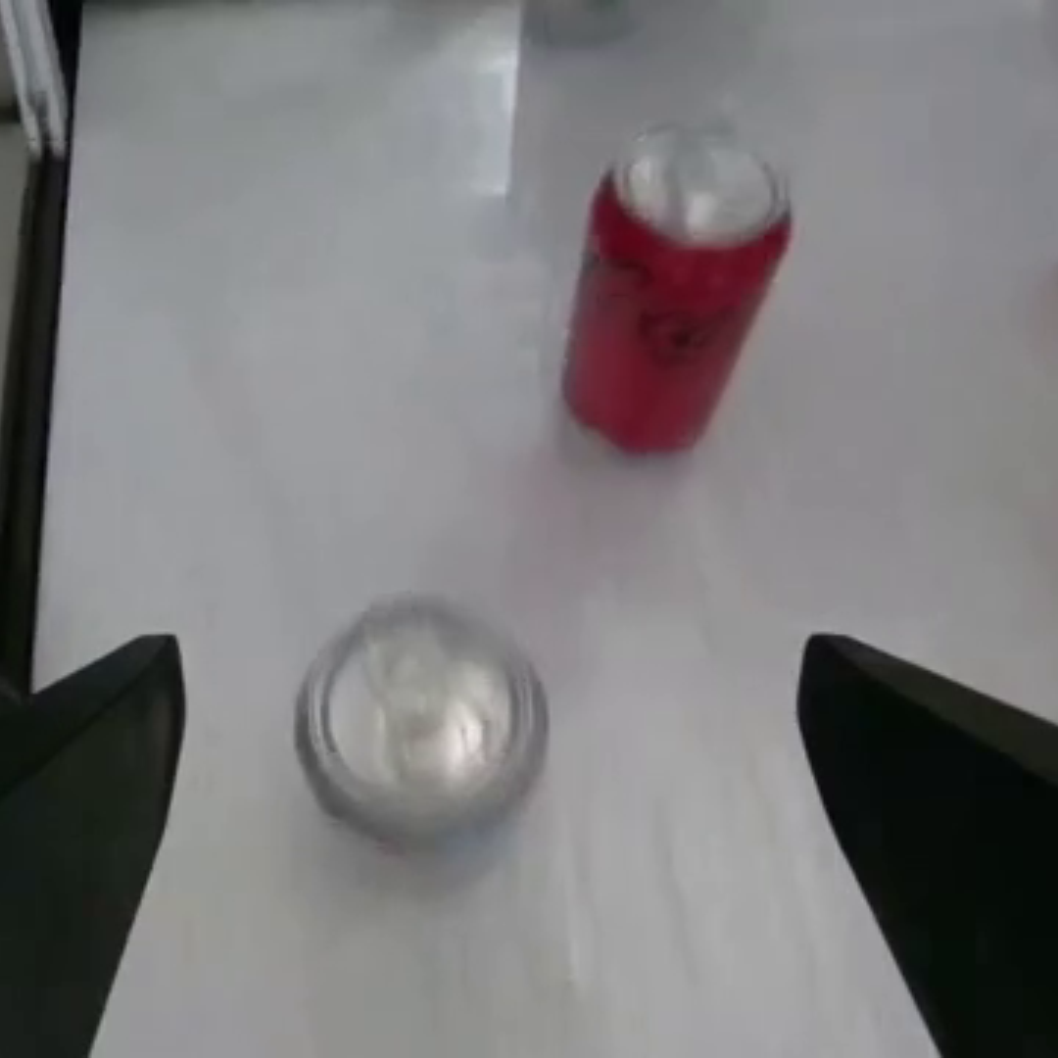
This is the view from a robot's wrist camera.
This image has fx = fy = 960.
With col = int(2 * x / width), which index would the red can at (689, 216) get, column 1 or column 0?
(A) column 1
(B) column 0
Answer:
A
The arm must reach the red can at (689, 216), starting from the silver can at (421, 715); which direction across the image is that, left or right?
(A) right
(B) left
Answer:
A
